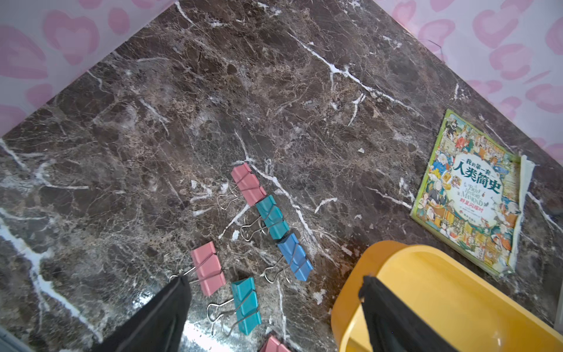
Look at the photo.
Guess how far point 271,129 is from the lens. 297mm.
What is the depth value of point 398,310? 73mm.
What distance separates point 401,295 from the camera? 280mm.
What's the depth to point 83,14? 263mm.
Let me check the distance from point 83,14 to point 271,129. 289mm.
Can you tell how far point 175,215 is from the camera? 246mm.
Report the point-to-point distance between point 401,295 and point 398,310. 273mm.
Range to point 169,208? 246mm.
